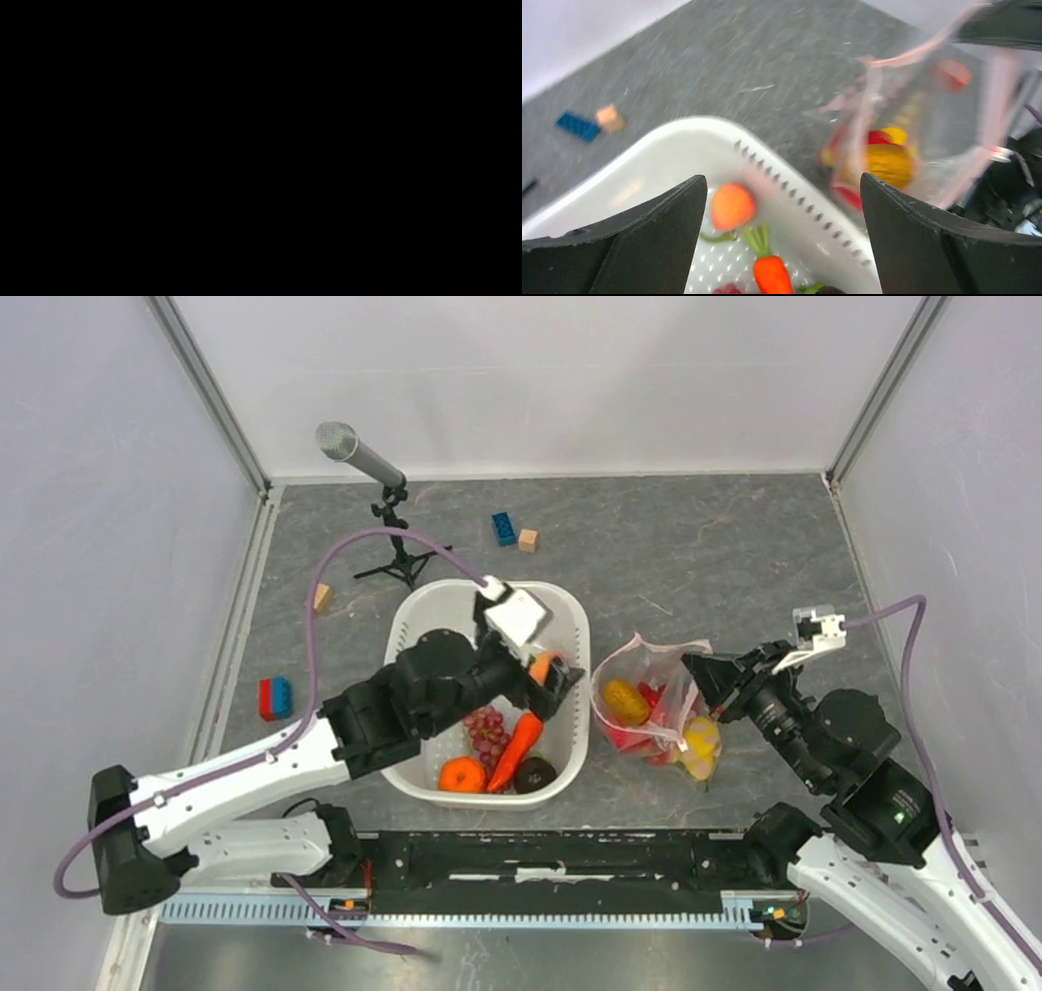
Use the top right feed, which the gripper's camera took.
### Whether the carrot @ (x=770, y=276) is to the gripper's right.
No.

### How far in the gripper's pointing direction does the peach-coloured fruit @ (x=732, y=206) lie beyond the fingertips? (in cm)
8.3

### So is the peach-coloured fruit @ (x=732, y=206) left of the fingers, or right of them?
left

